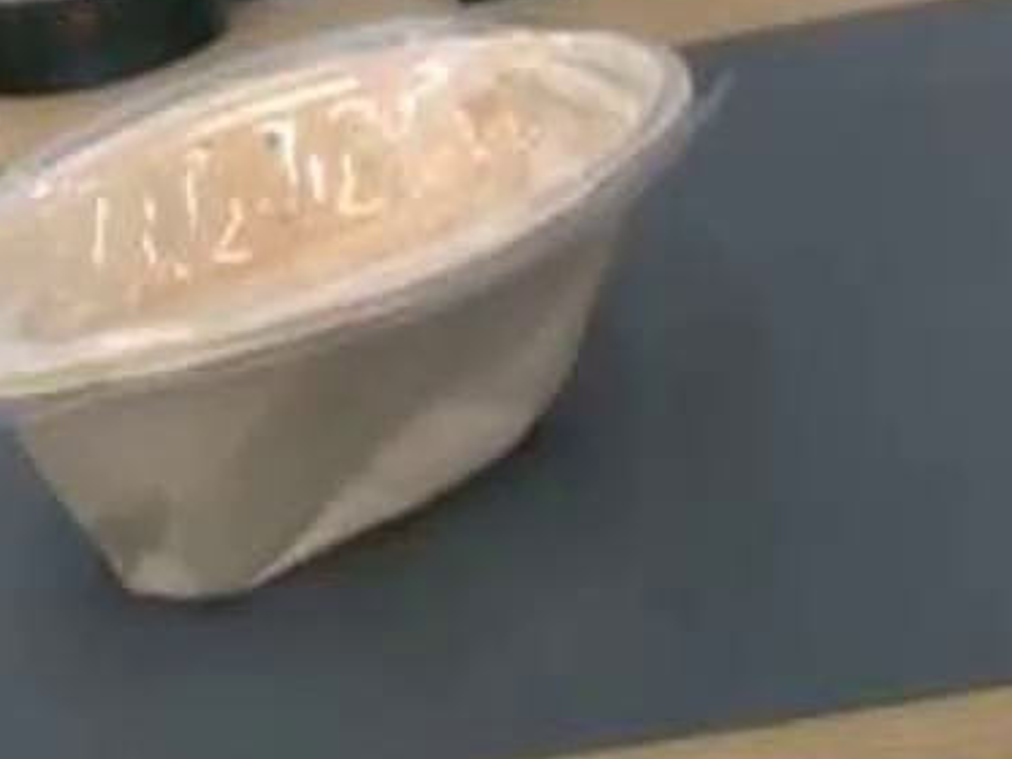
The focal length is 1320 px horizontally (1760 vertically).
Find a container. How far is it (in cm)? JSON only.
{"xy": [297, 394], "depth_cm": 27.7}
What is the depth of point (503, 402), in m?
0.317
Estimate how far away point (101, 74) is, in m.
0.751
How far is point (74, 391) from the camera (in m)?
0.252
